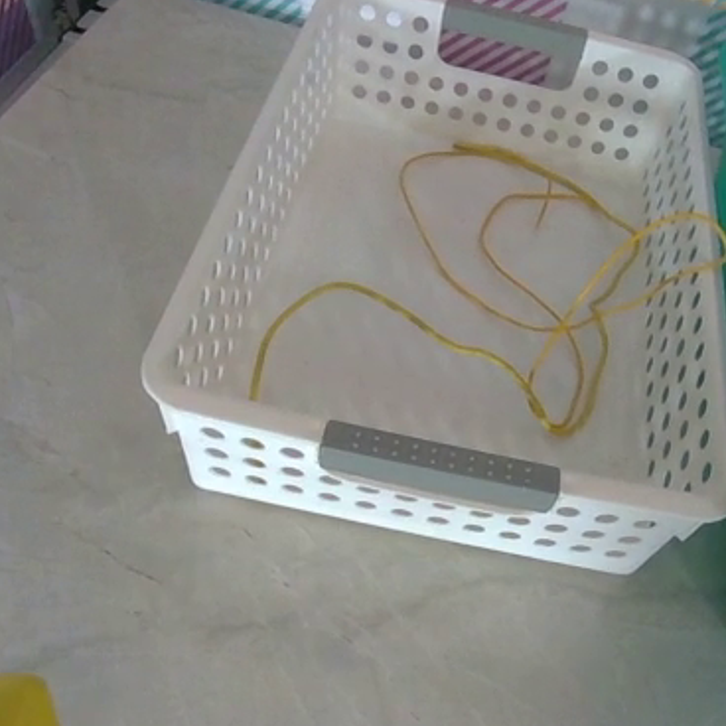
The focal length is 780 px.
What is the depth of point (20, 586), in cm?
29.1
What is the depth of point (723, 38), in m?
0.490
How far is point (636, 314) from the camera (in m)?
0.411
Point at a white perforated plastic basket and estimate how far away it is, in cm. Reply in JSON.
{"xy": [223, 324], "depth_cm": 33.0}
